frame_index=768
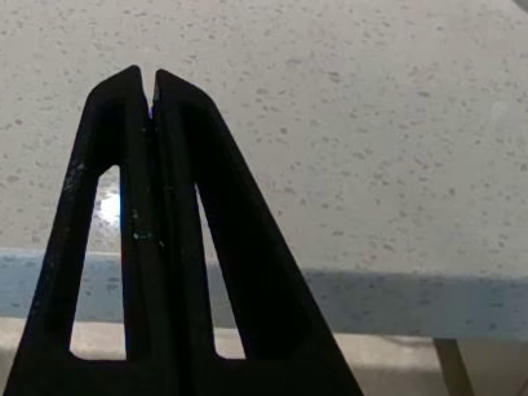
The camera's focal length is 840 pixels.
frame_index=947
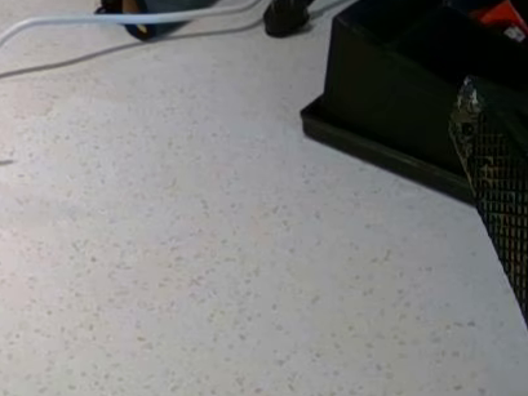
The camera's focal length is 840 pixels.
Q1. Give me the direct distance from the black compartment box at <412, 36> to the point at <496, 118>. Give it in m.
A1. Around 0.447 metres.

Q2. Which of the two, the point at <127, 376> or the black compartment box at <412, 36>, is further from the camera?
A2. The black compartment box at <412, 36>.

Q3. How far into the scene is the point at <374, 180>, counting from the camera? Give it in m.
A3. Around 0.575 metres.

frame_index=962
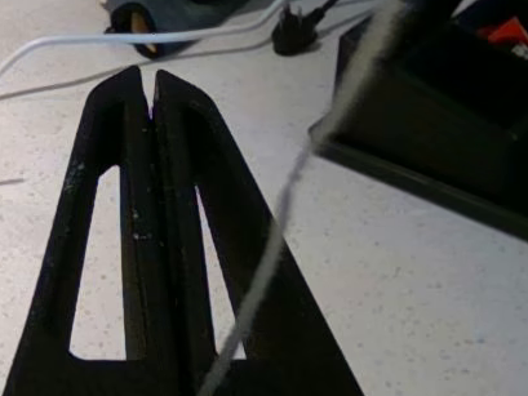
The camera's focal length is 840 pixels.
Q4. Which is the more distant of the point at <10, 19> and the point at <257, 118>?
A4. The point at <10, 19>.

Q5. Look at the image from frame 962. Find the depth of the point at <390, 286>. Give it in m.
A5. Around 0.514 metres.

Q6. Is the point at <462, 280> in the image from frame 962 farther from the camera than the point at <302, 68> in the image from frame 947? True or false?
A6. False.

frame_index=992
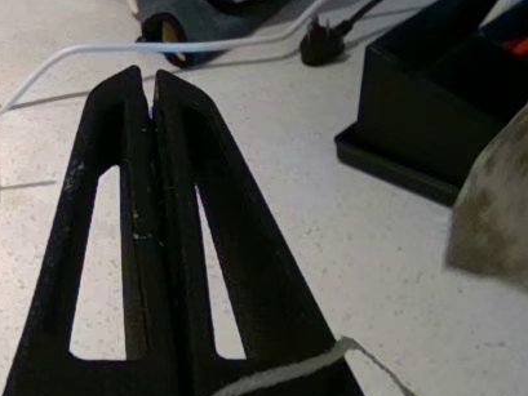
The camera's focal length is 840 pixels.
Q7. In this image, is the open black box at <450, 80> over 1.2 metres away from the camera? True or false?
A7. False.

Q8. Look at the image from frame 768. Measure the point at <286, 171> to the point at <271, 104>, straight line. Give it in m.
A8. Around 0.043 metres.

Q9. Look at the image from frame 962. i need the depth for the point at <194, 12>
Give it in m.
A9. Around 0.741 metres.

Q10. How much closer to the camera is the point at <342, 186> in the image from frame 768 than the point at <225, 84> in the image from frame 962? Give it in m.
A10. 0.327 metres.

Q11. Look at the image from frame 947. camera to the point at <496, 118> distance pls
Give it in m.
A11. Around 0.126 metres.

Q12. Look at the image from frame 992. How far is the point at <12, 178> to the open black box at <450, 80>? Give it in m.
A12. Around 0.311 metres.

